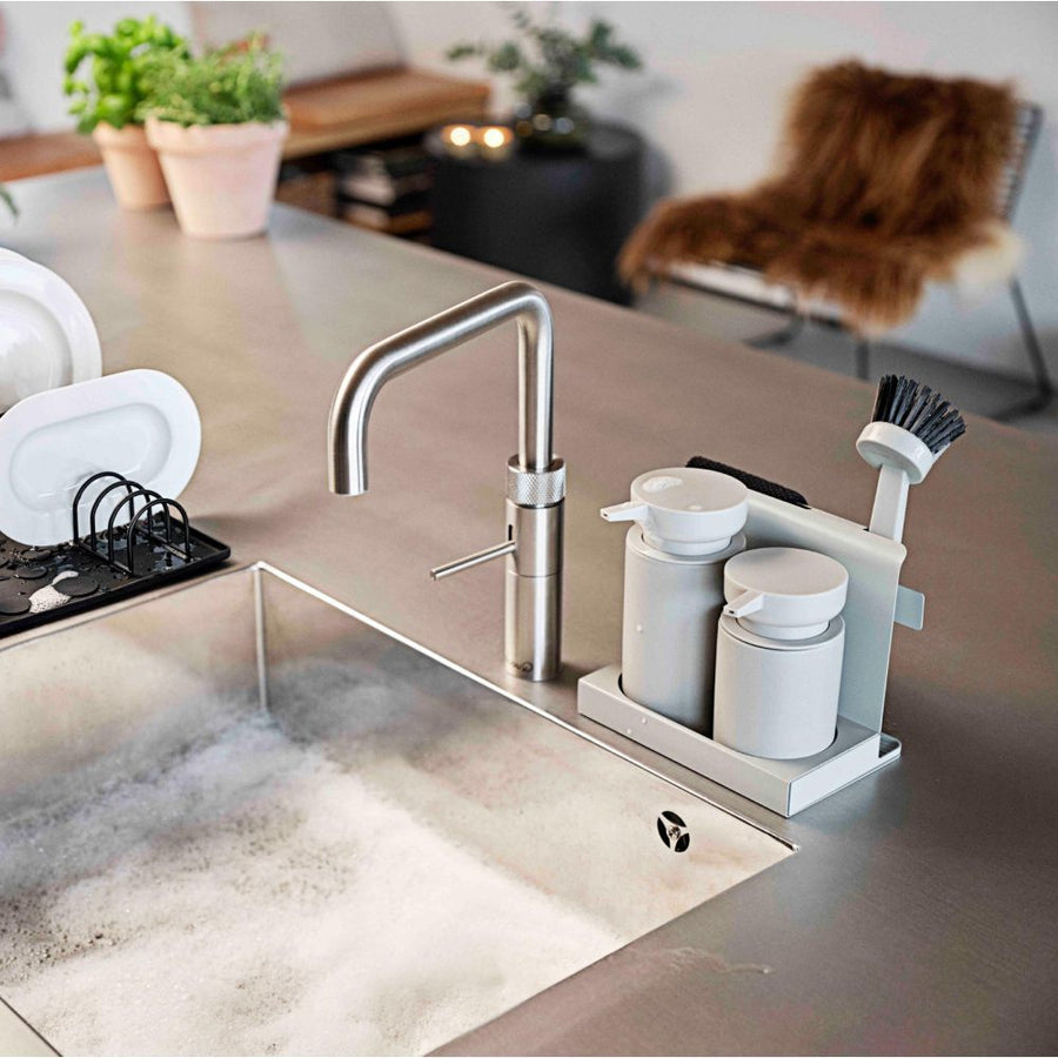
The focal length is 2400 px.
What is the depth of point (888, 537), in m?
1.615
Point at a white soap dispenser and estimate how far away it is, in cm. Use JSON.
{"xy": [677, 587], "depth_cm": 160.7}
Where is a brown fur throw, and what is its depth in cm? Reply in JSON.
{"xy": [856, 193], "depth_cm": 434.9}
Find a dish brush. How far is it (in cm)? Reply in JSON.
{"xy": [904, 444], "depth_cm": 156.8}
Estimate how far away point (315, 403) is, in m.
2.287
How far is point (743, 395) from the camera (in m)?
2.310
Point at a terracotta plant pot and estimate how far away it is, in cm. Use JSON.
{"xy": [220, 174], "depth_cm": 281.8}
